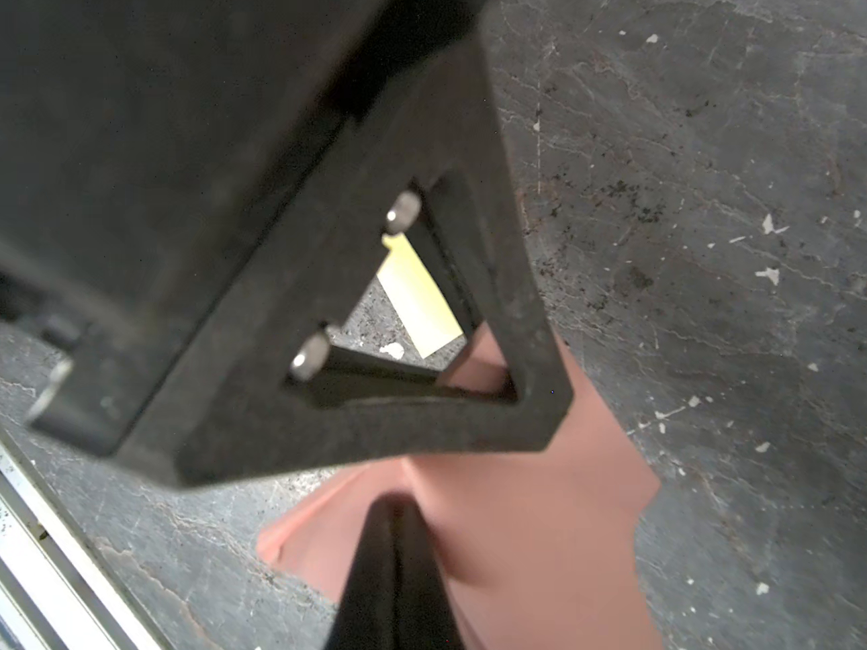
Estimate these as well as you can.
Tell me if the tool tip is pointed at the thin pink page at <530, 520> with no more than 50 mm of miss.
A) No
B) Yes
B
